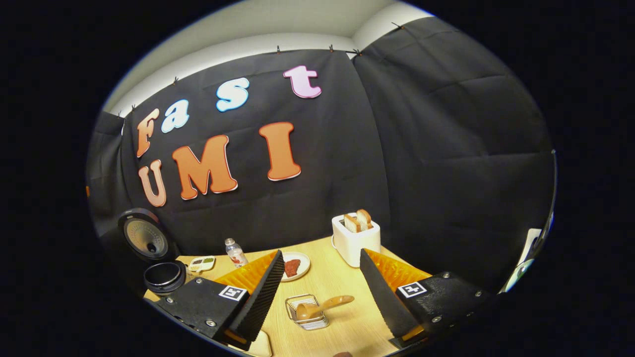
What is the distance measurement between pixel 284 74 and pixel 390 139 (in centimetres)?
70.5

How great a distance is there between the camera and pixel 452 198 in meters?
0.49

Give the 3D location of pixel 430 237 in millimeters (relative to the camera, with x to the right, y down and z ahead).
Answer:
(550, 314, 592)

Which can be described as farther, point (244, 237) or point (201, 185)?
point (244, 237)

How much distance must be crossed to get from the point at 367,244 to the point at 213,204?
2.320 feet

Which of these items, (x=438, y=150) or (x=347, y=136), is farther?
(x=347, y=136)

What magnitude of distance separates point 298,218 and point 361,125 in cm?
63.7

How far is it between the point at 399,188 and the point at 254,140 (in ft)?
2.54

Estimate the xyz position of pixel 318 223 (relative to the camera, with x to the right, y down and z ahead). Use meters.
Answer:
(-0.001, 0.237, 0.767)

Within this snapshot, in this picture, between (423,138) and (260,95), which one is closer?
(423,138)

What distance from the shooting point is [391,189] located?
0.81m

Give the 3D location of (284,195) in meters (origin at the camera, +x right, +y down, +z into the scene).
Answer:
(-0.162, 0.071, 0.722)

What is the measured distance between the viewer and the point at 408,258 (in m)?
0.71

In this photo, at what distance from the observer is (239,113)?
63.2 cm

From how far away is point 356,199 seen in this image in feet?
2.62

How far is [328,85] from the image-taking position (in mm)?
724

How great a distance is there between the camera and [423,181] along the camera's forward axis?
626 mm

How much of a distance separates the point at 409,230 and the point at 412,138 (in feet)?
1.79

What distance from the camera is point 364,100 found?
77.7 centimetres

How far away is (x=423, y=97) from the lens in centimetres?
51.0

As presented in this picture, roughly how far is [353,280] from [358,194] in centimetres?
50.8
